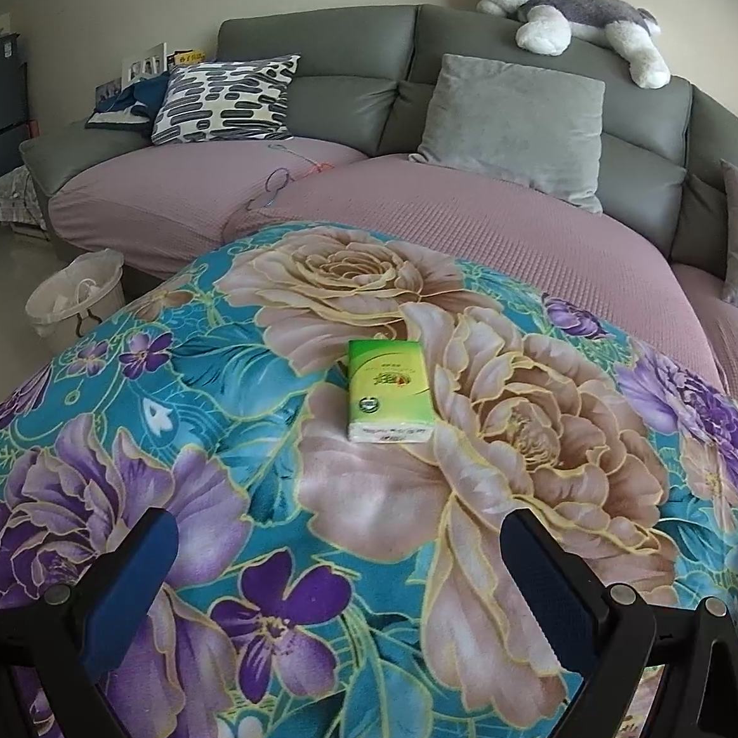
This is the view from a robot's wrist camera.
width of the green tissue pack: 5 centimetres.
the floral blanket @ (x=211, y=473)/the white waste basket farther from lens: The white waste basket.
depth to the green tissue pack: 22 centimetres.
